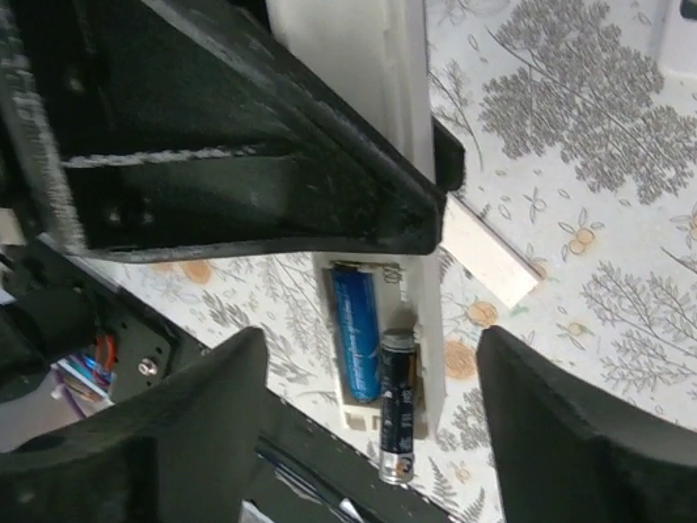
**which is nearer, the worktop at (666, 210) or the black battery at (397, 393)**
the black battery

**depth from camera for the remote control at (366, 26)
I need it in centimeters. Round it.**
roughly 11 centimeters

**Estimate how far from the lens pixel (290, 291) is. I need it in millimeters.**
roughly 423 millimeters

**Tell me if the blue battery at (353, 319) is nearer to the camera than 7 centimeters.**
no

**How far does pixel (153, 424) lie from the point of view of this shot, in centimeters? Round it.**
roughly 8 centimeters

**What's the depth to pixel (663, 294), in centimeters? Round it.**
roughly 31 centimeters

